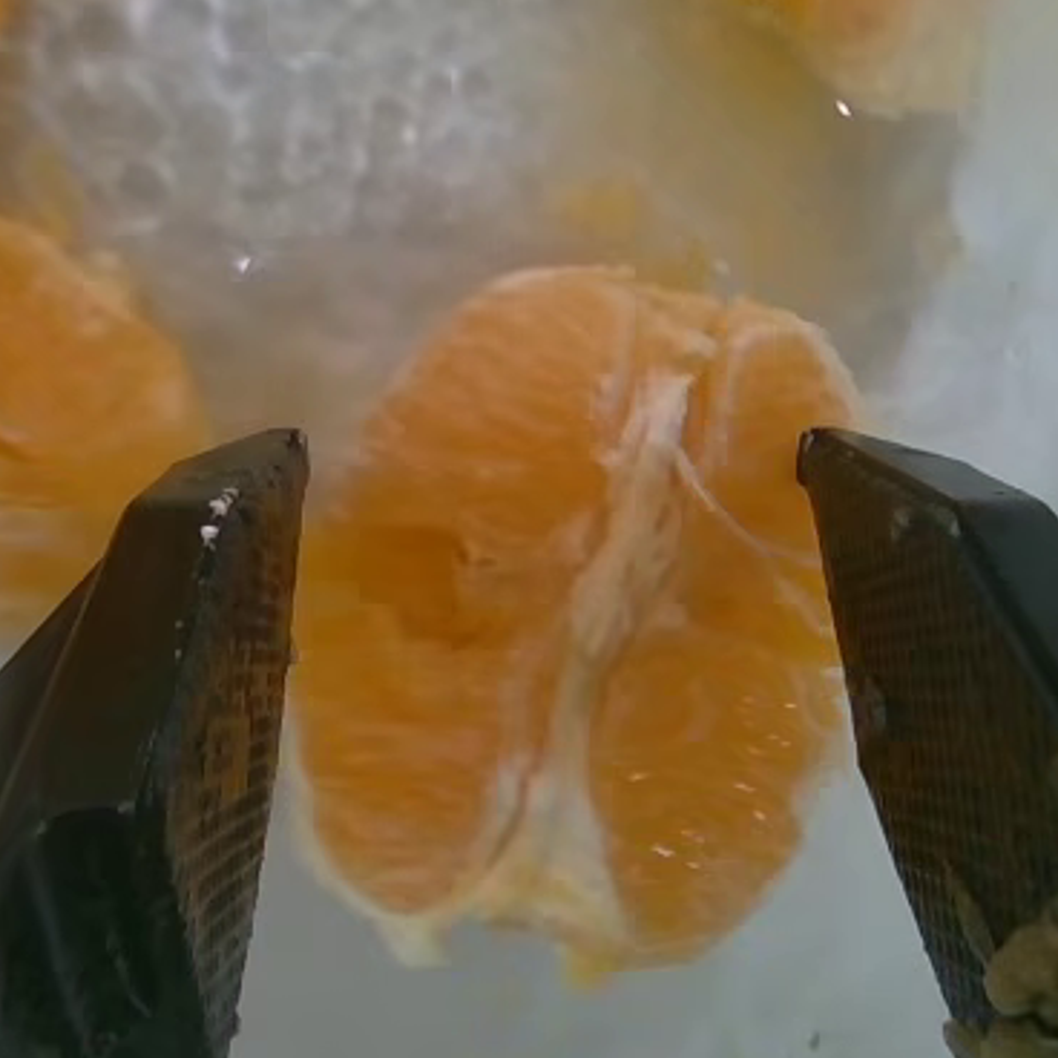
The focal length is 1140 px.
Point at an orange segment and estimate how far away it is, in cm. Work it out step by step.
Pixel: (582, 605)
Edges: (546, 930), (601, 265)
Size in the image = √((601 − 546)² + (930 − 265)²) = 667 px
Actual size ≈ 6.3 cm
Distance from the camera = focal length × actual size / size in the image = 1140 × 6.3 / 667 = 10.8 cm
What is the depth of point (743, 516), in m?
0.111
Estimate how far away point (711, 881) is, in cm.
10.6
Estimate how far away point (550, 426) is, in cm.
10.7
